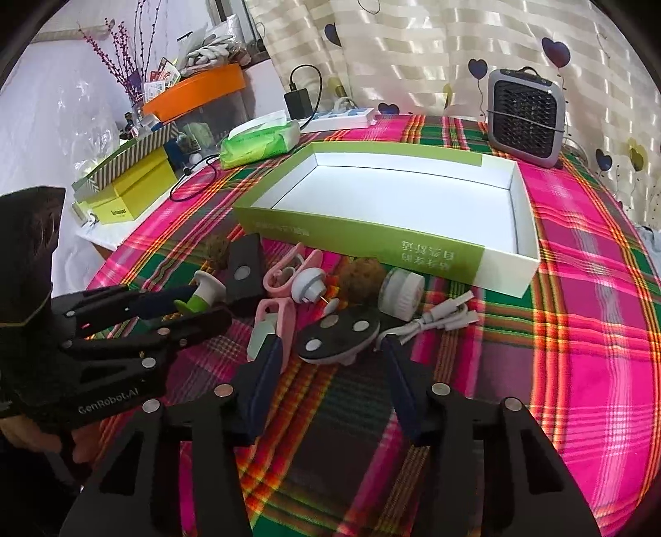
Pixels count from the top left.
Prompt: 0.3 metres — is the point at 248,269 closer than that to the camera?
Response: Yes

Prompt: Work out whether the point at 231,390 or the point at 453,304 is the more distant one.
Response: The point at 453,304

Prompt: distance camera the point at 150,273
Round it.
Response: Approximately 0.24 metres

